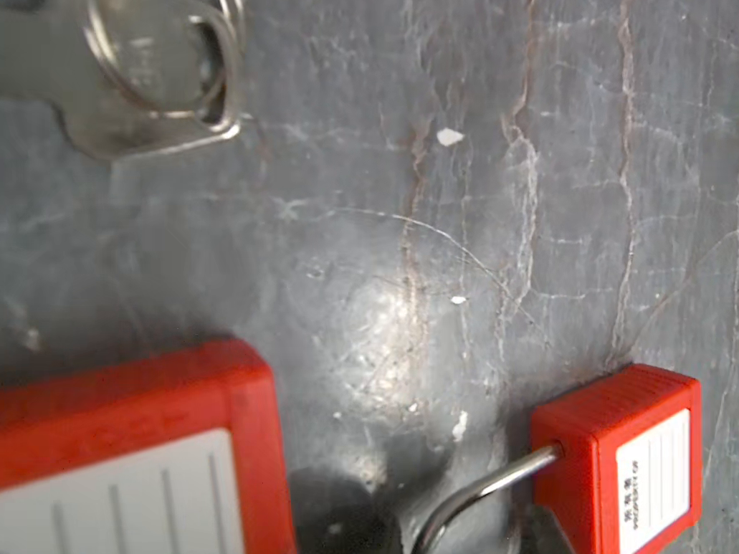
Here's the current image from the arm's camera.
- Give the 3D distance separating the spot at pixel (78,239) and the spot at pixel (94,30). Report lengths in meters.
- 0.027 meters
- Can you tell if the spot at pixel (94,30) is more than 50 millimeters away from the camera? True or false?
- True
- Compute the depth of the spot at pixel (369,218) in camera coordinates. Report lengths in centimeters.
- 9.3 centimeters
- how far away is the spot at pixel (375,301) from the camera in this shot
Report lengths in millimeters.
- 95 millimeters
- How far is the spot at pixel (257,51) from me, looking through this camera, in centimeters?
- 8.3 centimeters
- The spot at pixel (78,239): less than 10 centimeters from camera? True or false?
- True
